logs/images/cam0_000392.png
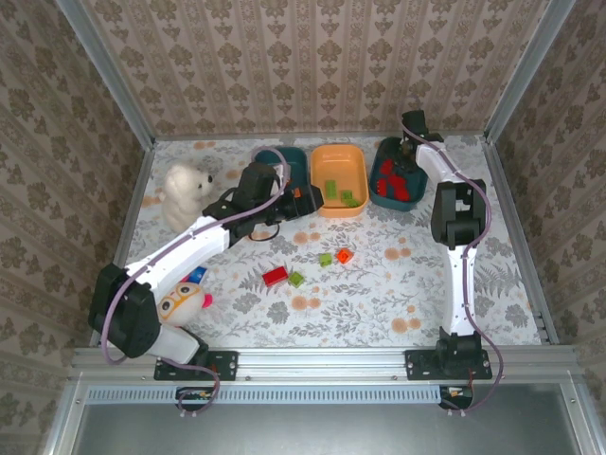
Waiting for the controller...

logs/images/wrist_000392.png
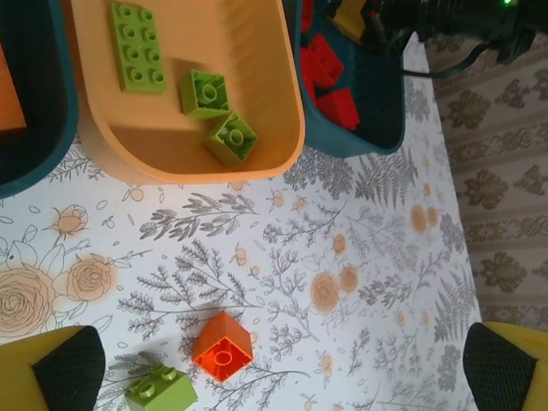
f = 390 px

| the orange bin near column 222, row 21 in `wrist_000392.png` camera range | 13.7 inches |
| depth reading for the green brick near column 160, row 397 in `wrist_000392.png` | 9.2 inches |
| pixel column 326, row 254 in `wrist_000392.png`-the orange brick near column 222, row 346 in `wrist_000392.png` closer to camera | the orange brick near column 222, row 346 in `wrist_000392.png` |
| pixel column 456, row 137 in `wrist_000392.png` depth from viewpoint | 26.8 inches |
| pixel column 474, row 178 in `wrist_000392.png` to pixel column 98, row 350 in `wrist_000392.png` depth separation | 22.5 inches |
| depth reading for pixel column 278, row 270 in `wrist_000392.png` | 13.8 inches |
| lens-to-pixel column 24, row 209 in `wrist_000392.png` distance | 9.0 inches |
